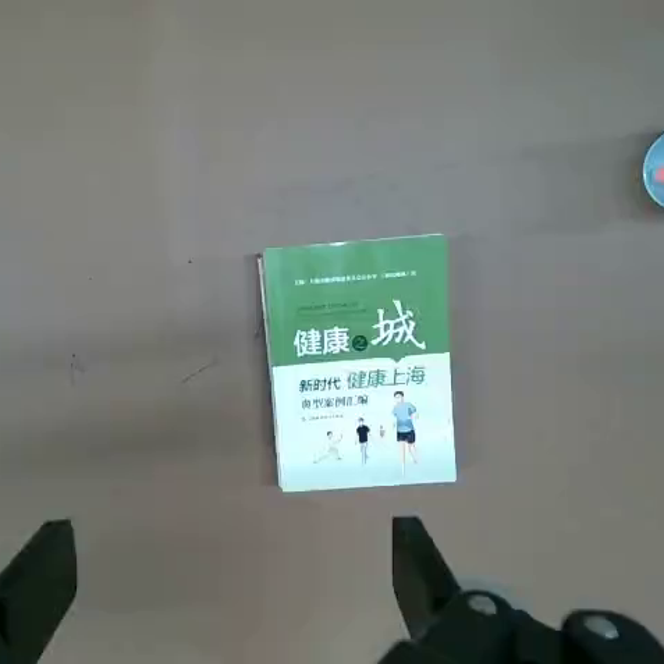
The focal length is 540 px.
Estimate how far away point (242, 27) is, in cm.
52.8
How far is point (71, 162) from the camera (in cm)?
54.0
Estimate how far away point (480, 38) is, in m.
0.530
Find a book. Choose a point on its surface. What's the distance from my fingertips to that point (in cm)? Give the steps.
Where the fingertips would meet: pixel (238, 521), depth ≈ 15.6 cm
Book: pixel (354, 309), depth ≈ 51.2 cm
Forward = object depth - fingertip depth = 51.2 - 15.6 = 35.6 cm
Right of the fingertips ≈ 9.1 cm
Down from the fingertips ≈ -7.6 cm
Straight-line distance = √(forward² + right² + down²) = √(35.6² + 9.1² + (-7.6)²) = 37.5 cm
